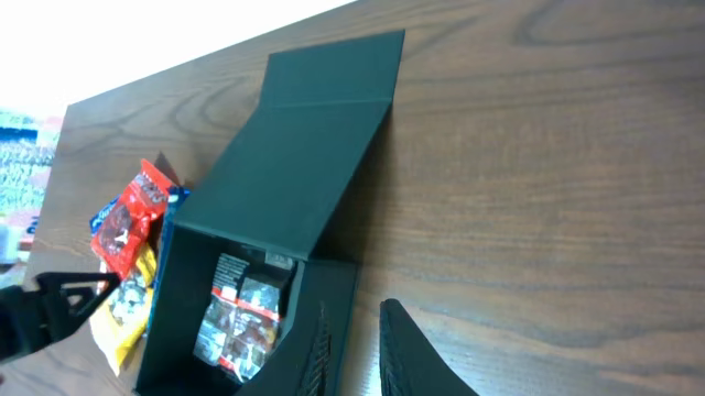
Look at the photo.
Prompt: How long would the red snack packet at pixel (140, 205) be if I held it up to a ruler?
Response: I'd say 0.156 meters.

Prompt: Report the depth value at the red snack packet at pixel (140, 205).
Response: 0.524 meters, roughly.

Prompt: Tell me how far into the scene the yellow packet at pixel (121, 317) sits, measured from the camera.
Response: Looks like 0.498 meters.

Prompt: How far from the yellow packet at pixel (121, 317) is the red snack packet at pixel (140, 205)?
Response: About 0.160 meters.

